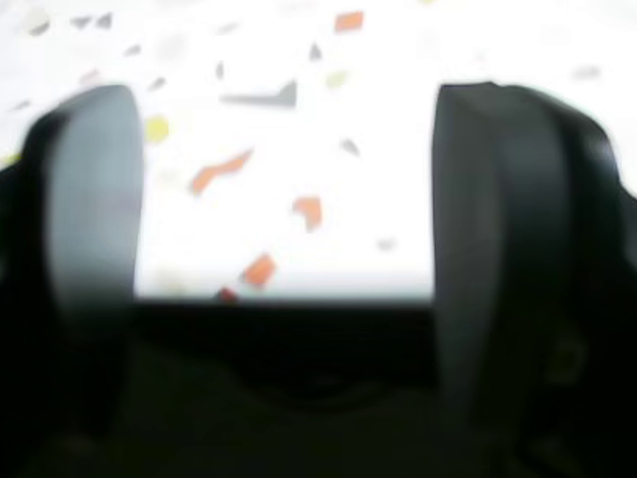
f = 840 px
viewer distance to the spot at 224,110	24 cm
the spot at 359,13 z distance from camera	24 cm
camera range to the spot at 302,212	21 cm
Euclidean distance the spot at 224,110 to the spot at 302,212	5 cm
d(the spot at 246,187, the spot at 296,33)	6 cm
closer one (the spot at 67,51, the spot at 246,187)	the spot at 246,187
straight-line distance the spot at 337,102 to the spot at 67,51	11 cm
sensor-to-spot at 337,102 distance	23 cm
